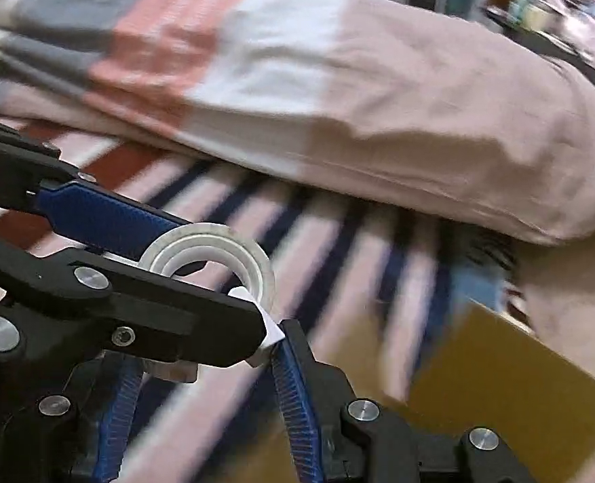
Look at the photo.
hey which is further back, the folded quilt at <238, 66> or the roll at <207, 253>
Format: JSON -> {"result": "folded quilt"}
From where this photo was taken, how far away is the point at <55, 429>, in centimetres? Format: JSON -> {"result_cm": 5.7}
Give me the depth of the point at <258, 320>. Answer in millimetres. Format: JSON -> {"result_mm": 88}
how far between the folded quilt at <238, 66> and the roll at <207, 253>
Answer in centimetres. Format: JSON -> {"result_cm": 43.7}
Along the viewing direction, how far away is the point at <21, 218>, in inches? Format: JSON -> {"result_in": 14.4}
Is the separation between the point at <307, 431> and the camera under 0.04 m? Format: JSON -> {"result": false}
